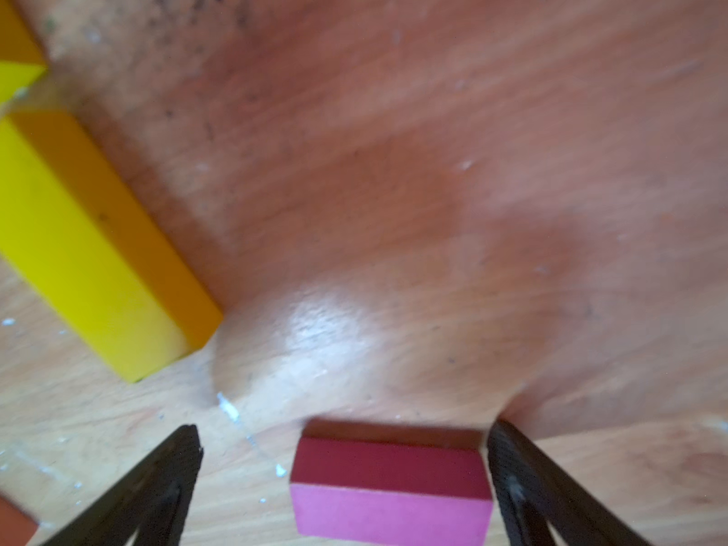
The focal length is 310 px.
In this wrist-cam shot, is the loose magenta block seen at (390,492) on the left or the right side of the fingers?

right

Robot, how far up or down in your own frame do you need to shift to line up with the loose magenta block seen at (390,492), in metres?

down 0.011 meters

